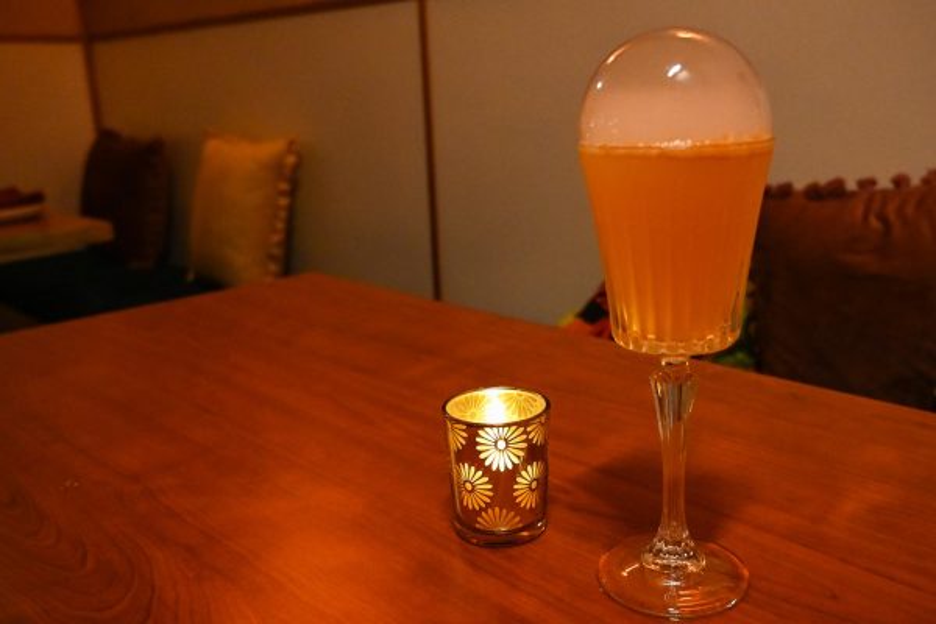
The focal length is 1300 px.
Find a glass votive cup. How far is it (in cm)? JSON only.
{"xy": [498, 464], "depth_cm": 60.5}
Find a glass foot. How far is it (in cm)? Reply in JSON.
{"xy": [673, 585], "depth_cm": 57.2}
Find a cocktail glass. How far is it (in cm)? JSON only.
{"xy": [673, 262], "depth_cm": 55.3}
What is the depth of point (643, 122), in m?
0.54
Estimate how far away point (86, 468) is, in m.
0.72
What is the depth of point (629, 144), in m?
0.54
